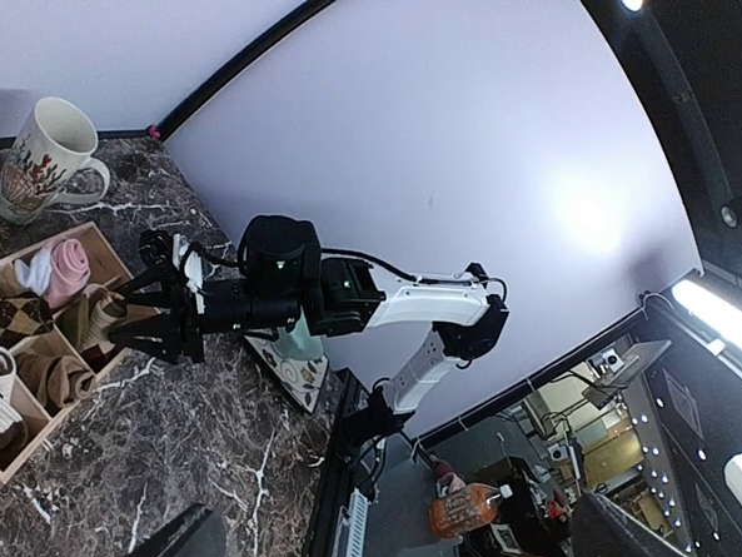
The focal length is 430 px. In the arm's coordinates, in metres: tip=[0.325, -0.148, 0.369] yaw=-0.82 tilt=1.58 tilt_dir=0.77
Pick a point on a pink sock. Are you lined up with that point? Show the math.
Pink sock: pixel (70, 263)
Where the gripper would land if lowered vertically: below the picture
Error right in the picture ≈ -0.172 m
Error up in the picture ≈ 0.248 m
Picture right, in the arm's axes = (cos(yaw), sin(yaw)) = (cos(-0.82), sin(-0.82)) = (0.682, -0.731)
Picture up, in the arm's axes = (-sin(yaw), cos(yaw)) = (0.731, 0.682)
Move = error right * picture right + error up * picture up = -0.172 * (0.682, -0.731) + 0.248 * (0.731, 0.682) = (0.064, 0.295) m
Target = tip + move = (0.325, -0.148) + (0.064, 0.295) = (0.389, 0.147) m
Length of the move = sqrt(0.064^2 + 0.295^2) = 0.302 m
Lined up (within 0.02 m)? 0.302 >= 0.02, so no
